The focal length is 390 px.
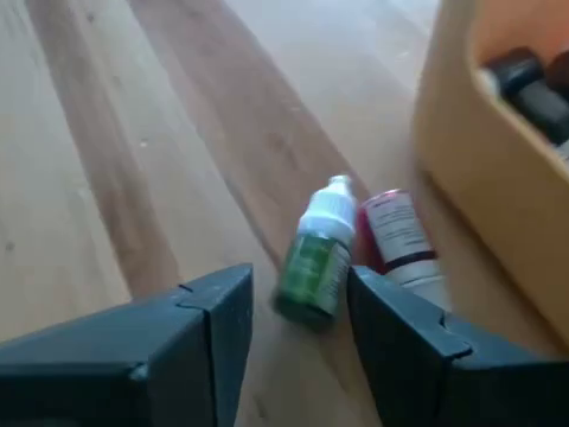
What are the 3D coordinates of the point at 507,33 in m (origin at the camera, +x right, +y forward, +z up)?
(0.081, 0.143, 0.065)

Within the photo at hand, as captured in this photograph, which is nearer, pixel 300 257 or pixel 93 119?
pixel 300 257

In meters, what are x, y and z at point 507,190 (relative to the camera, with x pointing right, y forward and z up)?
(0.056, 0.098, 0.006)

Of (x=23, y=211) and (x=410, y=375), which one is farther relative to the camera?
(x=23, y=211)

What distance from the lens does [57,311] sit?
112mm

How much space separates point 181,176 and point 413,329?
0.096 metres

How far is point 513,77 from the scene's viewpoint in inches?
5.60

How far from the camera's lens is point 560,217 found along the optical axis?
8.8 centimetres

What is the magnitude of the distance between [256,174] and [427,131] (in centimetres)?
5.8

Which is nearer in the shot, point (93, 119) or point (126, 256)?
point (126, 256)

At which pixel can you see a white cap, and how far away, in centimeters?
(328, 214), 11.1 centimeters

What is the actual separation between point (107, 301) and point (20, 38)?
0.438 feet

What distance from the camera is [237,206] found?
0.132m

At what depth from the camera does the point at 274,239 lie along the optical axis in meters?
0.127

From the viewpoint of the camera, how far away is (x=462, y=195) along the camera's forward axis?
0.119m

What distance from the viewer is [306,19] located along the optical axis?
17.9 centimetres

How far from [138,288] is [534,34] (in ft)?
0.562

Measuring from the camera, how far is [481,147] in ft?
0.328
